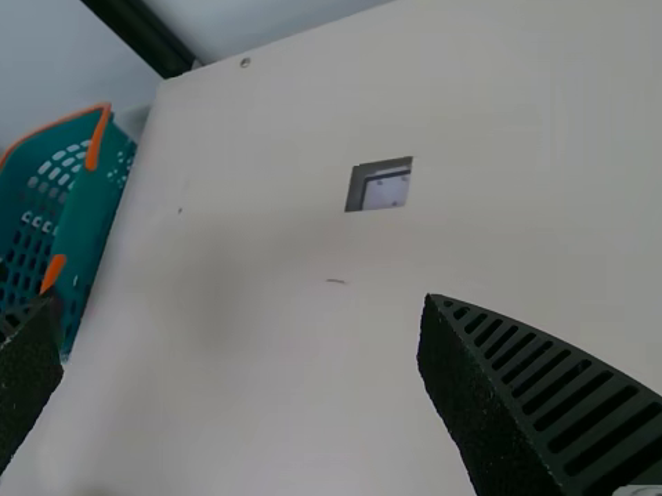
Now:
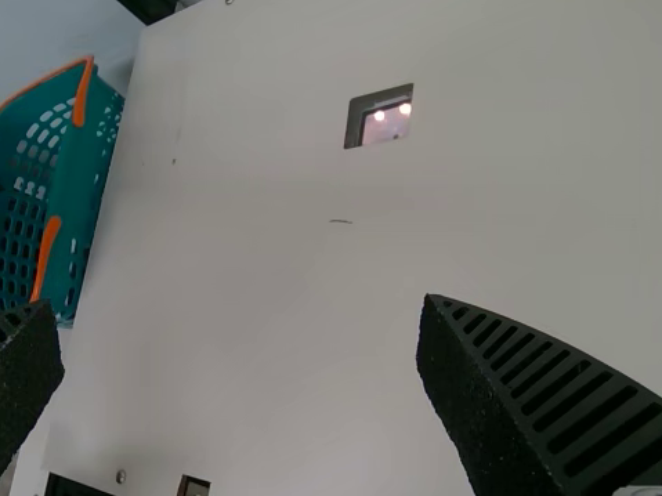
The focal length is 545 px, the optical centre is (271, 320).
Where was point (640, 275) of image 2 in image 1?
[618, 354]
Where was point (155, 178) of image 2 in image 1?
[161, 224]
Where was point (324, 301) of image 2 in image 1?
[317, 357]
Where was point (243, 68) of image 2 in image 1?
[254, 128]
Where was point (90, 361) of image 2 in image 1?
[82, 397]
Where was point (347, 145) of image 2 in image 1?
[348, 209]
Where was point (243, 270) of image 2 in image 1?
[241, 320]
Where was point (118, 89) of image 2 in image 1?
[131, 136]
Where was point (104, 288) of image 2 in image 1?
[102, 326]
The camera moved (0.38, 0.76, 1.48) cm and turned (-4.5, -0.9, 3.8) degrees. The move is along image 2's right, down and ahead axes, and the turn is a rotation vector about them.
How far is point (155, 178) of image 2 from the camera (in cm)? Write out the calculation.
In image 1: (161, 224)
Lens distortion: small
Without the rotation = (161, 224) rotated by (4.5, 0.9, -3.8) degrees = (161, 187)
Disparity in y = 187 - 178 = 9 px, too small to triangulate
Estimated depth ~ 65.7 cm
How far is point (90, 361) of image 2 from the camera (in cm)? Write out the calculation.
In image 1: (82, 397)
Lens distortion: small
Without the rotation = (82, 397) rotated by (4.5, 0.9, -3.8) degrees = (97, 365)
Disparity in x = 97 - 90 = 7 px, too small to triangulate
Estimated depth ~ 65.6 cm
